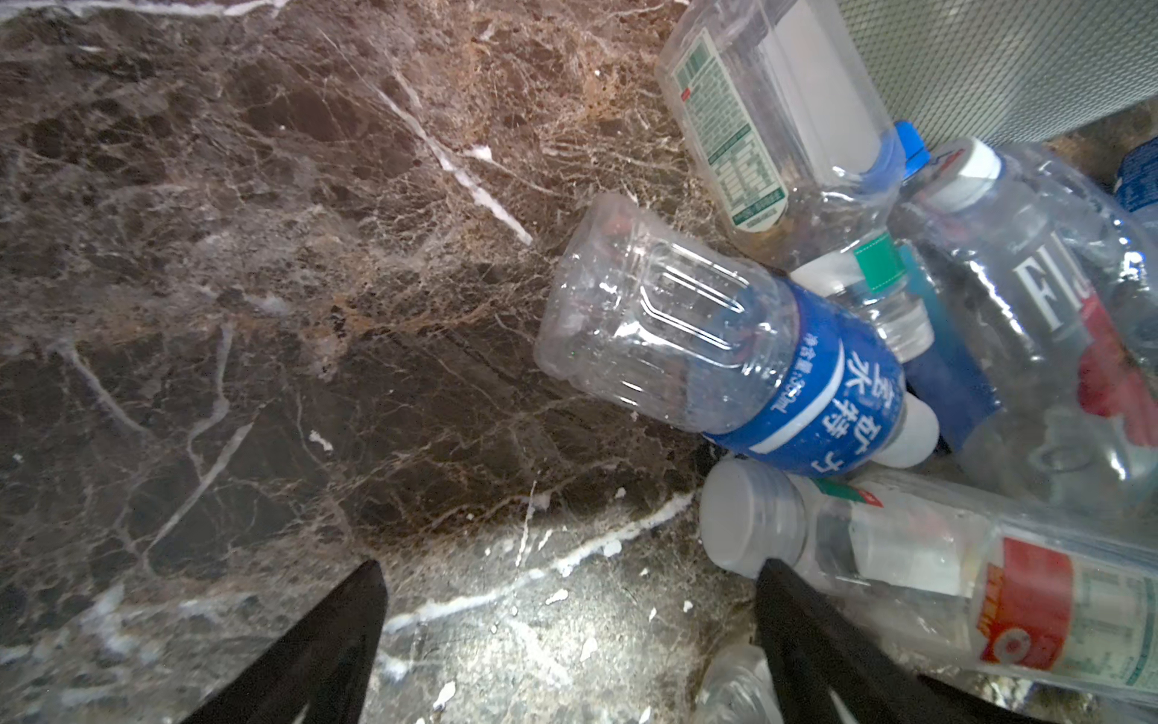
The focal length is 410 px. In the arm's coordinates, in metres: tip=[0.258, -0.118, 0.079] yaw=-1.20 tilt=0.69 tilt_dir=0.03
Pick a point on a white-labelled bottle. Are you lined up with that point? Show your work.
White-labelled bottle: at (995, 584)
Going straight down, the gripper lands at: (515, 520)
Error right in the picture ~ 0.156 m
Error up in the picture ~ -0.017 m
Picture right, in the arm's axes = (cos(yaw), sin(yaw)) = (cos(-1.20), sin(-1.20)) = (0.362, -0.932)
Picture up, in the arm's axes = (-sin(yaw), cos(yaw)) = (0.932, 0.362)
Move = error right * picture right + error up * picture up = 0.156 * (0.362, -0.932) + (-0.017) * (0.932, 0.362) = (0.041, -0.152) m
Goal = tip + move = (0.258, -0.118) + (0.041, -0.152) = (0.299, -0.270) m
Length of the move = sqrt(0.041**2 + (-0.152)**2) = 0.157 m
Lined up (within 0.02 m)? 0.157 >= 0.02, so no
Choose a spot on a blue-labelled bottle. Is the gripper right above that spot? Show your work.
Blue-labelled bottle: at (673, 330)
Going straight down, the gripper lands at: (515, 520)
Error right in the picture ~ 0.037 m
Error up in the picture ~ 0.061 m
Picture right, in the arm's axes = (cos(yaw), sin(yaw)) = (cos(-1.20), sin(-1.20)) = (0.362, -0.932)
Picture up, in the arm's axes = (-sin(yaw), cos(yaw)) = (0.932, 0.362)
Move = error right * picture right + error up * picture up = 0.037 * (0.362, -0.932) + 0.061 * (0.932, 0.362) = (0.070, -0.012) m
Goal = tip + move = (0.258, -0.118) + (0.070, -0.012) = (0.328, -0.130) m
Length of the move = sqrt(0.070**2 + (-0.012)**2) = 0.071 m
Lined up (within 0.02 m)? 0.071 >= 0.02, so no
